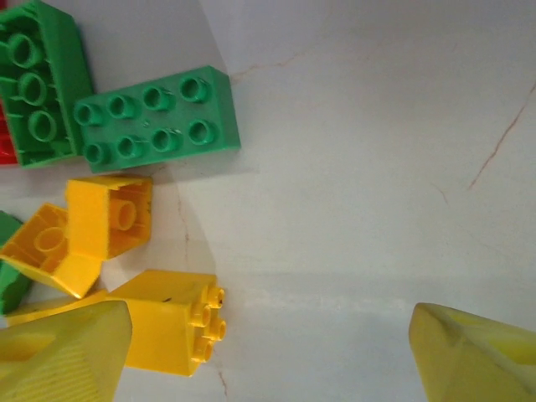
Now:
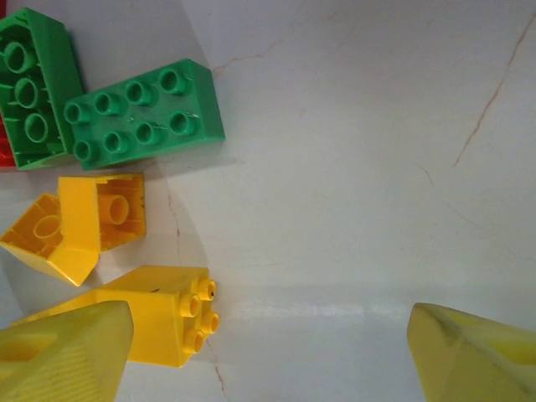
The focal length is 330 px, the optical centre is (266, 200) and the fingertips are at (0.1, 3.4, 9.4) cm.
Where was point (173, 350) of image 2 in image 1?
[184, 359]
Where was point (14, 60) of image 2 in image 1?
[19, 53]
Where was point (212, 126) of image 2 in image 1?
[229, 135]
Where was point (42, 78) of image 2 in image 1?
[50, 75]
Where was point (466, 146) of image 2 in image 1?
[482, 170]
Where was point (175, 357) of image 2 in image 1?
[185, 366]
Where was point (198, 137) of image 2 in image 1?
[217, 147]
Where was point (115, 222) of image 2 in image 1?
[123, 228]
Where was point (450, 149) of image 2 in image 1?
[467, 172]
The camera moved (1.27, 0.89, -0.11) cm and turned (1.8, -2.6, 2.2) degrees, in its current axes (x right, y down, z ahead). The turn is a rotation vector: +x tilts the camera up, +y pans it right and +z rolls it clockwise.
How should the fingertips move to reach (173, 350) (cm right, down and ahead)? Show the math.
In image 1: (184, 359)
Lens distortion: small
Corrected for the turn = (184, 359) rotated by (-1.8, 2.6, -2.2) degrees = (205, 373)
Disparity in x = 205 - 173 = 32 px
Pixels from centre = 205 - 266 = -61 px
Depth = (focal length · move right - pixels from centre · move ahead) / disparity = (330 · 1.27 - (-61) · (-0.11)) / 32 = (419.1 - 6.71) / 32 = 412.39 / 32 = 12.9 cm
Right of the camera = (x - centre x) · depth / focal length = (173 - 266) · 12.9 / 330 = -3.6 cm
Down from the camera = (y - centre y) · depth / focal length = (350 - 200) · 12.9 / 330 = 5.9 cm
Offset = (right, down, depth) - fingertips = (-3.6, 5.9, 12.9) - (0.1, 3.4, 9.4) = (-3.7, 2.5, 3.5) cm
Between the fingers? no
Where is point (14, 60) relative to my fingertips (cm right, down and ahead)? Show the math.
In image 1: (19, 53)
Lens distortion: small
Corrected for the turn = (19, 53) rotated by (-1.8, 2.6, -2.2) degrees = (40, 79)
Disparity in x = 40 - 14 = 26 px
Pixels from centre = 40 - 266 = -226 px
Depth = (focal length · move right - pixels from centre · move ahead) / disparity = (330 · 1.27 - (-226) · (-0.11)) / 26 = (419.1 - 24.86) / 26 = 394.24 / 26 = 15.2 cm
Right of the camera = (x - centre x) · depth / focal length = (14 - 266) · 15.2 / 330 = -11.6 cm
Down from the camera = (y - centre y) · depth / focal length = (60 - 200) · 15.2 / 330 = -6.4 cm
Offset = (right, down, depth) - fingertips = (-11.6, -6.4, 15.2) - (0.1, 3.4, 9.4) = (-11.7, -9.8, 5.8) cm
Between the fingers? no
